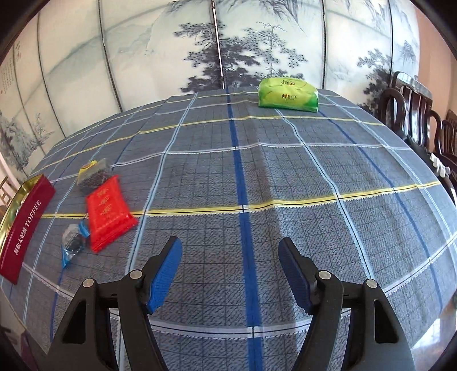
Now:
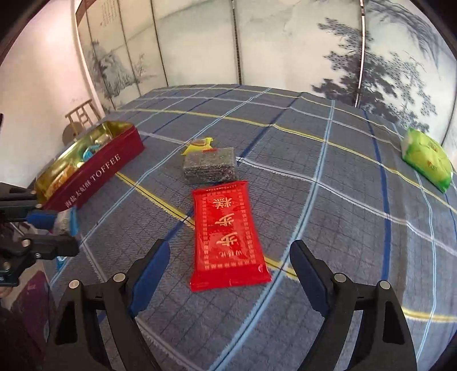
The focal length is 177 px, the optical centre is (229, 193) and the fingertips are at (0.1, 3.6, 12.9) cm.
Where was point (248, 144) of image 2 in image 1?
[120, 153]
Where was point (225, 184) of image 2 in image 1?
[104, 183]
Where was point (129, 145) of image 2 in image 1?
[44, 191]
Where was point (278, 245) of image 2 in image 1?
[140, 201]
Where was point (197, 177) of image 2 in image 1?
[87, 187]
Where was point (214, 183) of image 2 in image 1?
[98, 186]
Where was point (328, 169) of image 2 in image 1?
[178, 141]
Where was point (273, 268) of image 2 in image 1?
[139, 215]
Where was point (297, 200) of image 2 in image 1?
[153, 170]
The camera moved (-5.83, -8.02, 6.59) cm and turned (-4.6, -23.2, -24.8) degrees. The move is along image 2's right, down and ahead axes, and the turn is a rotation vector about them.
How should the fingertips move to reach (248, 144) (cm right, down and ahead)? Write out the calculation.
In image 1: (120, 153)
Lens distortion: too large to triangulate
Depth ~ 26.0 cm
Right of the camera ~ 2.9 cm
Down from the camera ~ -7.5 cm
From the fingertips = (right, down, depth) - fingertips = (2.9, -7.5, 26.0) - (0.1, 3.6, 12.9) = (2.8, -11.1, 13.1) cm
Between the fingers? no
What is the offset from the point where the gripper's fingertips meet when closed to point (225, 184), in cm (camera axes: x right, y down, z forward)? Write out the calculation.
In image 1: (104, 183)
Lens distortion: too large to triangulate
Depth ~ 19.2 cm
Right of the camera = (x - centre x) * depth / focal length = (225 - 229) * 19.2 / 177 = -0.4 cm
Down from the camera = (y - centre y) * depth / focal length = (184 - 193) * 19.2 / 177 = -1.0 cm
From the fingertips = (right, down, depth) - fingertips = (-0.4, -1.0, 19.2) - (0.1, 3.6, 12.9) = (-0.5, -4.6, 6.3) cm
Between the fingers? no
